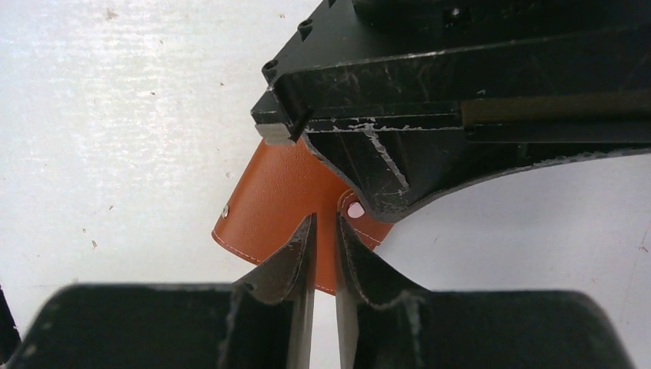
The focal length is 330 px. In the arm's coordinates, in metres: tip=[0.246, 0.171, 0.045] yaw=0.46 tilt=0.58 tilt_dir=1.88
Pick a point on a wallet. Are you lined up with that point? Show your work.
Wallet: at (288, 188)
Going straight down, the gripper lands at: (321, 208)
Error right in the image ≈ -0.016 m
Error up in the image ≈ 0.010 m
Image right, in the arm's axes = (cos(yaw), sin(yaw)) = (cos(0.46), sin(0.46)) = (0.896, 0.444)
Image up, in the arm's axes = (-sin(yaw), cos(yaw)) = (-0.444, 0.896)
Move = error right × image right + error up × image up = -0.016 × (0.896, 0.444) + 0.010 × (-0.444, 0.896) = (-0.019, 0.002) m
New position = tip + move = (0.246, 0.171) + (-0.019, 0.002) = (0.227, 0.173) m
Length of the move = √((-0.019)² + 0.002²) = 0.019 m
Lined up (within 0.02 m)? 0.019 < 0.02, so yes
